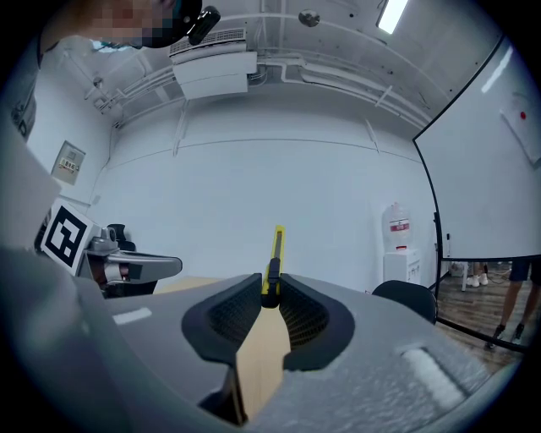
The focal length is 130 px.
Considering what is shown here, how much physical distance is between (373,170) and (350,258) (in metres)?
1.01

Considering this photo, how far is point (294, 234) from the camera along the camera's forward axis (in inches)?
40.95

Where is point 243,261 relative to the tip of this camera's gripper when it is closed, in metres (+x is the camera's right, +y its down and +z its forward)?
(-0.215, 0.345, 0.884)

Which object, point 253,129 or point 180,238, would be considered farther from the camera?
point 253,129

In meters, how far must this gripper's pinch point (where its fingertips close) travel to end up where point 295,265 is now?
0.99

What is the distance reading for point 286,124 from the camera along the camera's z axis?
4.095 feet

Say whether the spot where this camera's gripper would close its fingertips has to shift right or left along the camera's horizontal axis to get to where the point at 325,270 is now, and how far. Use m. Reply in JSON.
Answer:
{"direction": "right", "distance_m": 0.476}

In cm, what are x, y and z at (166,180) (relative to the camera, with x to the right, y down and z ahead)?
(-110.7, -34.2, 110.1)

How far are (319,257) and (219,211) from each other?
946mm

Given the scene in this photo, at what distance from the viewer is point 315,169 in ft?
3.78

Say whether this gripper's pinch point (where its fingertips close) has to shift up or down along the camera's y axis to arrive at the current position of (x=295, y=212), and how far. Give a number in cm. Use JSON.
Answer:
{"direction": "up", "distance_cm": 5.6}

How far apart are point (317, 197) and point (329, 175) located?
27.1 centimetres

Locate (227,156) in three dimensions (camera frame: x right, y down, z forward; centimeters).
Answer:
(-42.5, -56.0, 115.6)

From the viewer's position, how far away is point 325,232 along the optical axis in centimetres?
104.7

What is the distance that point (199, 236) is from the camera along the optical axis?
3.326 ft

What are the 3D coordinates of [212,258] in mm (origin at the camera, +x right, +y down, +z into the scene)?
(-492, 382, 985)

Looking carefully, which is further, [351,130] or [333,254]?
[351,130]

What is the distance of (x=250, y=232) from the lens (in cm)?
103.5

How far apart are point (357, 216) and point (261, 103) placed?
1714mm

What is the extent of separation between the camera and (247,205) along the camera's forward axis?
3.518 feet

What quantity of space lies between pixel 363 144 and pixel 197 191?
1921 mm

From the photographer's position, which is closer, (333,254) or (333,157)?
(333,254)

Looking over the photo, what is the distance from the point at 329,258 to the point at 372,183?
94.0 cm

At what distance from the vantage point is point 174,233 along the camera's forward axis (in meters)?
1.01

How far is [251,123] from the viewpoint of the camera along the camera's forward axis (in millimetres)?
1242
